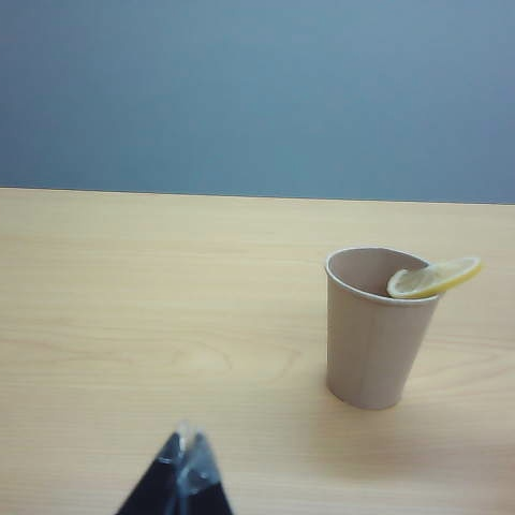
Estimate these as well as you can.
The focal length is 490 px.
### Would the cup seen at (377,329) remain out ahead of the end effector after it moves 10 cm forward? (Y/N)
Y.

### Does reaching the cup seen at (377,329) mean moving the hand left or right?
right

